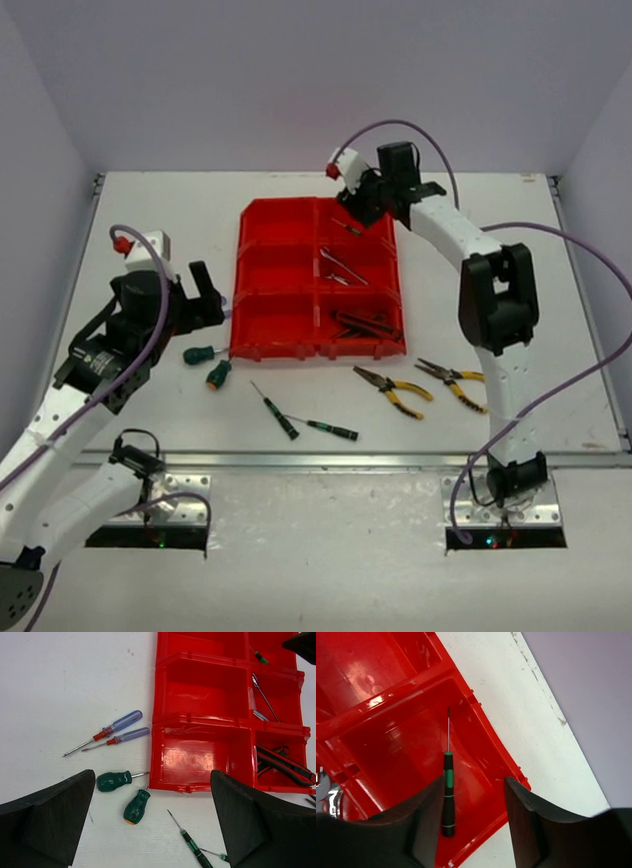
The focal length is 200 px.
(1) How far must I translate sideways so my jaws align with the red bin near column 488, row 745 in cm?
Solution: 1.5 cm to the right.
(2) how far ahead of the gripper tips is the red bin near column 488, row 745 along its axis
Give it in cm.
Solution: 5.2 cm.
